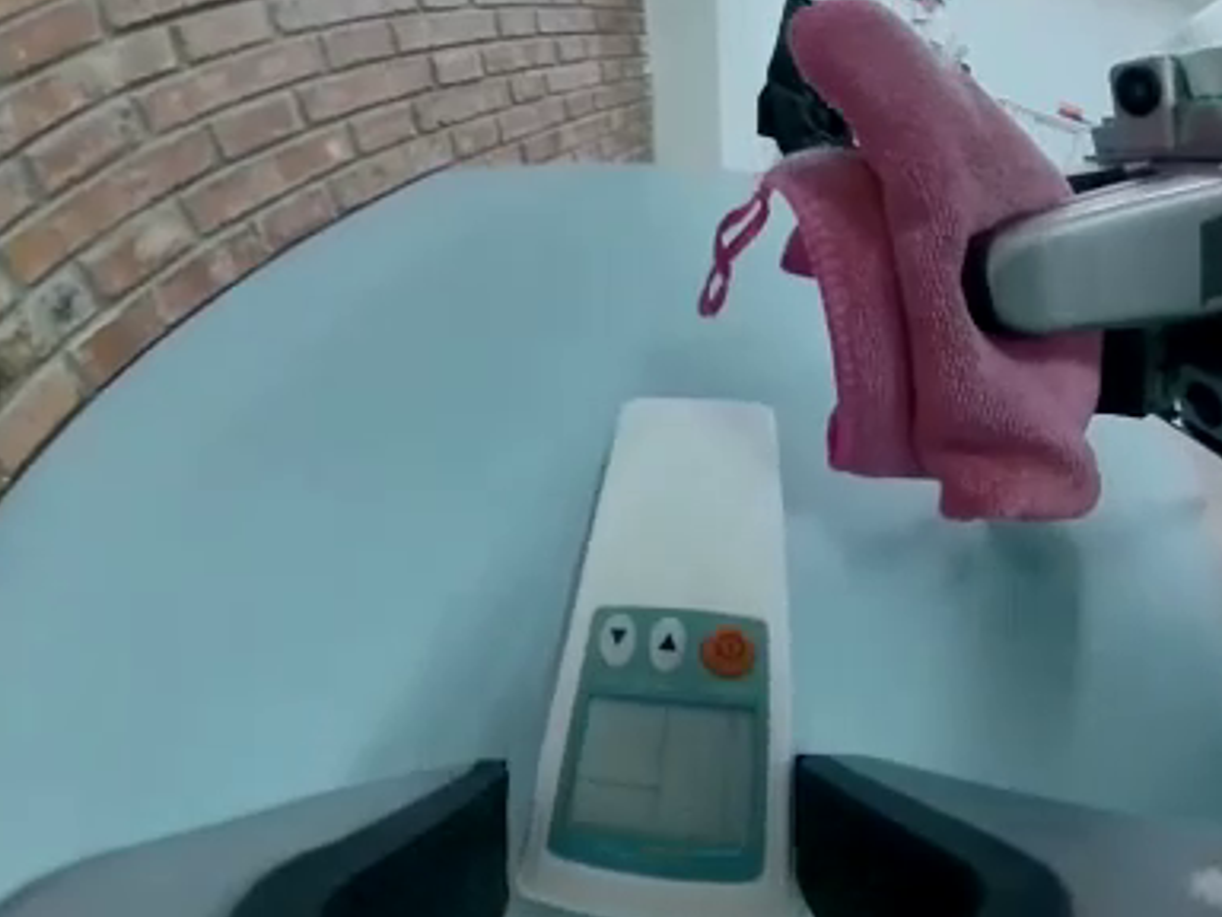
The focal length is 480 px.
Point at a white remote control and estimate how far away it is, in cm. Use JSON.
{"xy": [663, 682], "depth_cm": 11.6}
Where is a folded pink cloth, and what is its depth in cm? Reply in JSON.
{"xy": [911, 316], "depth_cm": 9.2}
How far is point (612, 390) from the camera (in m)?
0.205
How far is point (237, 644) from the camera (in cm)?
13.6
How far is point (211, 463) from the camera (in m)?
0.199
